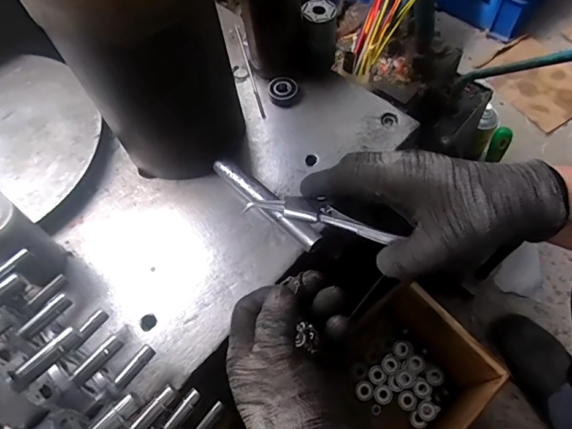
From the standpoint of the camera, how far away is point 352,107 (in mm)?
511

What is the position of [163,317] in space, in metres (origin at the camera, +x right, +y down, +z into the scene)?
(-0.109, 0.092, 0.409)

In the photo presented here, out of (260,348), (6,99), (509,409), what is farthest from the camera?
(509,409)

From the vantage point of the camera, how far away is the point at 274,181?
0.473 m

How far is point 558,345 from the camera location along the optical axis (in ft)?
2.410

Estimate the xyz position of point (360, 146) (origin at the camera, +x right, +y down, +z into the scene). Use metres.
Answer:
(0.082, -0.074, 0.479)

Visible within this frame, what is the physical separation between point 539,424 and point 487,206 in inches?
25.08

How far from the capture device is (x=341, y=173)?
0.318m

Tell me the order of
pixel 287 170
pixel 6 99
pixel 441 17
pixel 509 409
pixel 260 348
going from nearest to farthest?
pixel 260 348 → pixel 287 170 → pixel 6 99 → pixel 509 409 → pixel 441 17

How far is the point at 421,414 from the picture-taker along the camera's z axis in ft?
2.351

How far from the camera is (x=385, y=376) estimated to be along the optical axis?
29.50 inches

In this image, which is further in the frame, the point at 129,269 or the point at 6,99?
the point at 6,99

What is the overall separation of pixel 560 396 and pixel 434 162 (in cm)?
57.1

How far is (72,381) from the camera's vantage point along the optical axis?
0.289m

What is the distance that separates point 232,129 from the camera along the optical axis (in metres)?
0.488

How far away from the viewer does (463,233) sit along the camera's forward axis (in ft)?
0.917

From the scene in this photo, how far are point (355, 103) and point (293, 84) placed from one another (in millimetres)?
75

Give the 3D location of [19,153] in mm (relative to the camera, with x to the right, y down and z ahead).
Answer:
(-277, -64, 488)

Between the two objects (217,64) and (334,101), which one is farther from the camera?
(334,101)

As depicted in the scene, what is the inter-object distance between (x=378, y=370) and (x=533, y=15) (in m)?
1.114

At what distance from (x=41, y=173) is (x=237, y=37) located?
0.919 feet

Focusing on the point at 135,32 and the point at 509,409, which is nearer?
the point at 135,32

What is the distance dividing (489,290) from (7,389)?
0.799 m
